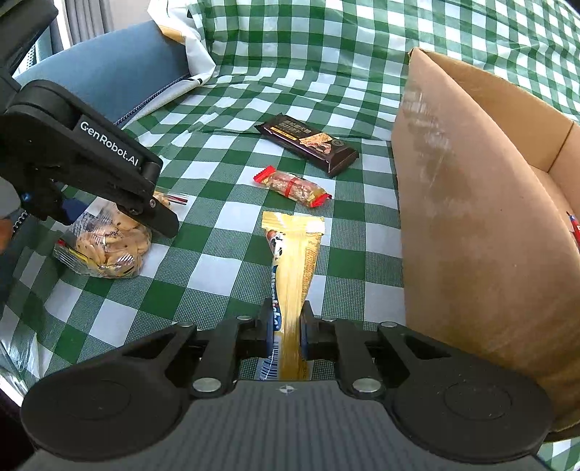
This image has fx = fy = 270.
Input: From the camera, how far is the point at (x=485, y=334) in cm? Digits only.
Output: 7.3
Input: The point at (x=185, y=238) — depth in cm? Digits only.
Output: 20.9
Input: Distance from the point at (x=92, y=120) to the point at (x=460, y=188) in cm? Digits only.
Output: 17.9
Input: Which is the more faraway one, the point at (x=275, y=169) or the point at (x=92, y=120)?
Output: point at (x=275, y=169)
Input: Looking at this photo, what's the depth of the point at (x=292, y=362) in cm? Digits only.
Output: 11.2
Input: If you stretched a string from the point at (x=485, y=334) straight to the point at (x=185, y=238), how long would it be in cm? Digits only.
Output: 20.7
